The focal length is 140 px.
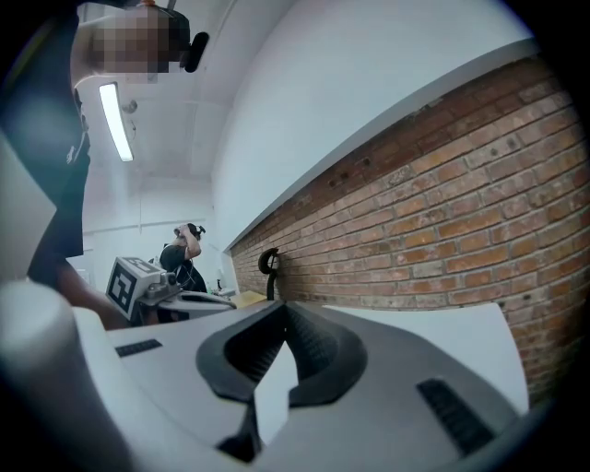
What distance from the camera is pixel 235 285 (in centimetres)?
214.3

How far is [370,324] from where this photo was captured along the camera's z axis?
2.61 inches

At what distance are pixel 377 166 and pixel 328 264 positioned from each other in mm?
506

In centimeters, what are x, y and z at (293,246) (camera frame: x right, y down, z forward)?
(-0.4, 7.5, 91.8)

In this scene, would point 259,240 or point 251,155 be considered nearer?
point 251,155

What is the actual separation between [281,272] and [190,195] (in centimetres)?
229.2

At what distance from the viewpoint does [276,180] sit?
75.4 centimetres

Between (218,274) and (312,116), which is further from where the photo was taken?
(218,274)

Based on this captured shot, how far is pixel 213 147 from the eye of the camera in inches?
71.68

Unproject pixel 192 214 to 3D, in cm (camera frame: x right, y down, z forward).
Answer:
(-174.6, -36.0, 207.5)

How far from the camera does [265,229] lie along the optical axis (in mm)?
1194

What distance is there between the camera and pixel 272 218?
1.089 m

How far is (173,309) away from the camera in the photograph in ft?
0.448

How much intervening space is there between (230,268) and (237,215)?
1.249 m

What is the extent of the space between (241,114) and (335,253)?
5.080 feet

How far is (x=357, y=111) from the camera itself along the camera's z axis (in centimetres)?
35.5

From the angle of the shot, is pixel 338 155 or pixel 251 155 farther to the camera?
pixel 251 155
